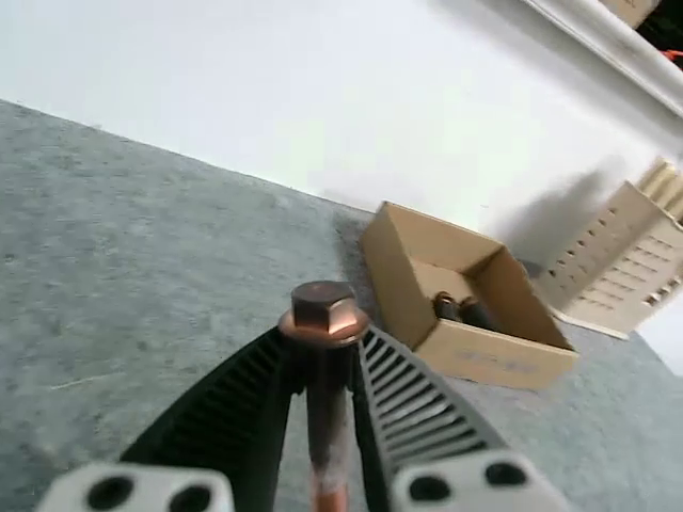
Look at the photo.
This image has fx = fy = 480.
Q1. camera to point column 358, row 220 distance pls
(A) 493 mm
(B) 863 mm
A1. A

Q2. So how far away from us is point column 382, row 437 in this picture?
(A) 149 mm
(B) 85 mm
A2. B

Q3. the depth at point column 457, row 435?
(A) 45 mm
(B) 82 mm
(C) 14 mm
(D) 25 mm
A3. B

Q4. How much is the distance from point column 358, row 220 to point column 457, row 435?
(A) 417 mm
(B) 757 mm
A4. A

Q5. Compute the depth of point column 197, row 349 in camera coordinates.
(A) 166 mm
(B) 276 mm
A5. B

Q6. What is the Euclidean distance between point column 19, row 254 and point column 382, row 437?
(A) 121 mm
(B) 261 mm
A6. B

Q7. Checking: how far is point column 291, row 365 from my camera right now?
(A) 346 mm
(B) 117 mm
(C) 167 mm
(D) 241 mm
A7. B

